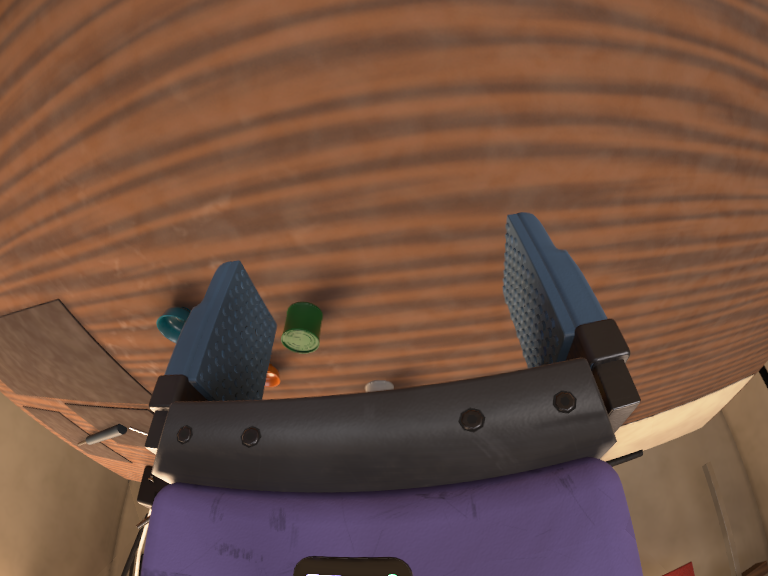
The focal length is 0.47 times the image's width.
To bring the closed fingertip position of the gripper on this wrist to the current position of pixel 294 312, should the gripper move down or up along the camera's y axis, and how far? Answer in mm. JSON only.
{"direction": "down", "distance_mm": 37}

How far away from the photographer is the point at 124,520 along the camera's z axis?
1.933 metres

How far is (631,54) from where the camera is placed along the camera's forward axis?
0.244 metres

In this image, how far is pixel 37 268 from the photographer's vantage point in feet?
1.354

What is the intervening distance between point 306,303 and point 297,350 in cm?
6.6

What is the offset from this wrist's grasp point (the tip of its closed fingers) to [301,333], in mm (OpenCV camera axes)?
(-104, 63, 319)

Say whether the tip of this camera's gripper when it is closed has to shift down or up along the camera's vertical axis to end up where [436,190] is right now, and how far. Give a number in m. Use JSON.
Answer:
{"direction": "up", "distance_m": 0.098}

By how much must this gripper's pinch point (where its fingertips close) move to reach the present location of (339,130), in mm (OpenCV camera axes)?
(-40, -146, 186)

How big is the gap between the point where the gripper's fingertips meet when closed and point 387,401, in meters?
0.071

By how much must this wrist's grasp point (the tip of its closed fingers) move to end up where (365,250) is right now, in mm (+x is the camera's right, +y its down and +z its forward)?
(-19, -40, 288)

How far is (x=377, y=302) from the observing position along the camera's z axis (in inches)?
18.91

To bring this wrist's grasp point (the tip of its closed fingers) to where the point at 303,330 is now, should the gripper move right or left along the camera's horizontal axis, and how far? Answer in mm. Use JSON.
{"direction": "left", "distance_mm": 99}

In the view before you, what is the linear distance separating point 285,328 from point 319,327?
0.151ft

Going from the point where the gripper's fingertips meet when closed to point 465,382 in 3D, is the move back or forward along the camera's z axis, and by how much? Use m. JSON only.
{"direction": "back", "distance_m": 0.066}

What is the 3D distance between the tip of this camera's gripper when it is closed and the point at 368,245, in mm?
287

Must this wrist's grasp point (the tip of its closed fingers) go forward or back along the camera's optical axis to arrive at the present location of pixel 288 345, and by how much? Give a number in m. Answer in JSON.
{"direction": "forward", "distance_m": 0.338}

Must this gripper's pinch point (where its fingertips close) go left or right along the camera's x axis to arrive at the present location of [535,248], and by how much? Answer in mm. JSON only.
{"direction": "right", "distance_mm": 47}

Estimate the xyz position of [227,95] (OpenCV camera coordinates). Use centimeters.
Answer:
(-14.9, -18.3, 28.3)

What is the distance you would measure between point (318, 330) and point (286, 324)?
0.142 ft

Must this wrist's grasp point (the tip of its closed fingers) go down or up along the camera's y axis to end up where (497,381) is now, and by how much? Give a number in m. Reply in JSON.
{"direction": "down", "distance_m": 0.022}
